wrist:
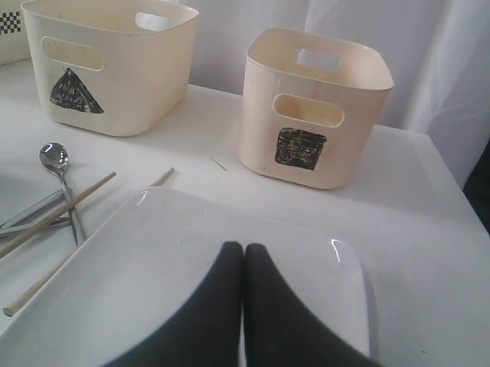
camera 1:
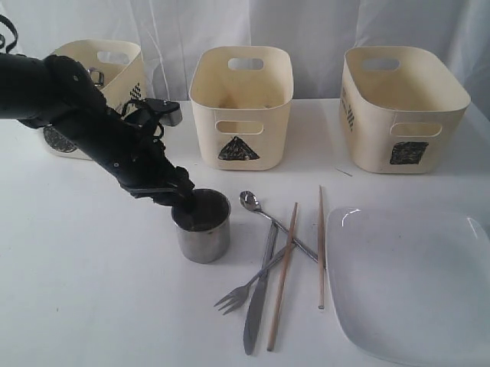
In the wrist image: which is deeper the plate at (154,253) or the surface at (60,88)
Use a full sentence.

Seen from the camera, of the plate at (154,253) and the surface at (60,88) the further one is the surface at (60,88).

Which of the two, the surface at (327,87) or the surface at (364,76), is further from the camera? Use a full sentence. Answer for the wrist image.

Given the surface at (327,87) and the surface at (364,76), the farther one from the lens is the surface at (364,76).

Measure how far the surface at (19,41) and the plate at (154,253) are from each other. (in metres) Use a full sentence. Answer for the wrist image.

The actual distance between the surface at (19,41) and the plate at (154,253) is close to 0.503 m.

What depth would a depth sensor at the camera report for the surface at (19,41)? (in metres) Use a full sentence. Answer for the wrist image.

The depth at the surface at (19,41) is 0.635 m.

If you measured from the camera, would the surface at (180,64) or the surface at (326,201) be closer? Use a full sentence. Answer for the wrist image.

Looking at the surface at (180,64) and the surface at (326,201), what sits nearer the lens is the surface at (326,201).

